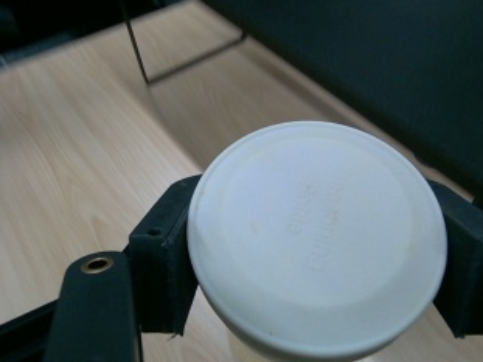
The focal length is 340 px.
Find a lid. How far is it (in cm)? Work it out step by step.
Pixel: (317, 235)
Endpoints: (188, 240), (444, 240)
Apparent size = 444 − 188 = 256 px
Actual size ≈ 6.2 cm
Depth = focal length × actual size ÷ apparent size = 340 × 6.2 ÷ 256 = 8.2 cm
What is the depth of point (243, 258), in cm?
8.0
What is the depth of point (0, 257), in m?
0.391
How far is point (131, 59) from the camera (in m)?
0.627
